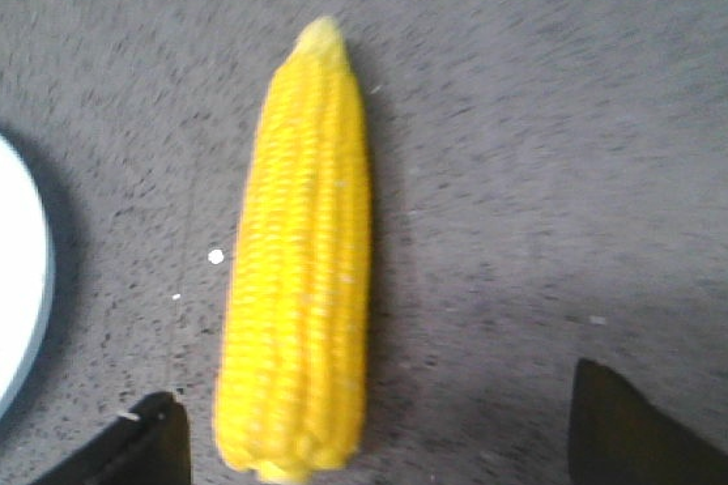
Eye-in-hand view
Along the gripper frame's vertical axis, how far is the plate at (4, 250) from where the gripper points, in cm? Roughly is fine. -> 2 down
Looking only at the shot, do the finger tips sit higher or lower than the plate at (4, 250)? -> lower
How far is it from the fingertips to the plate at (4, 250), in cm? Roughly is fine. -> 22
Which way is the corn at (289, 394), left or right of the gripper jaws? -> left
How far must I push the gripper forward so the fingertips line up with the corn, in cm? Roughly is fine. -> 7
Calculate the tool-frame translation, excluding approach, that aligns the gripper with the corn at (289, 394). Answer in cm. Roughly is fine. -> 3 left; 4 down
